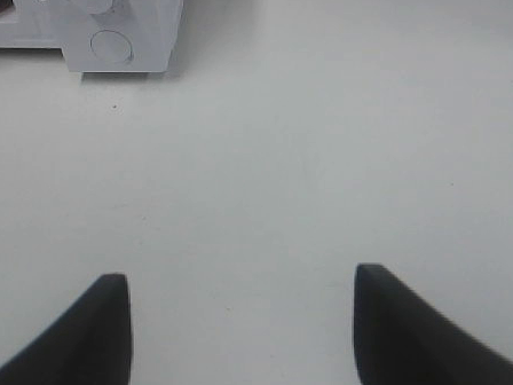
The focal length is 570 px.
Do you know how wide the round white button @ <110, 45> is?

approximately 0.034 metres

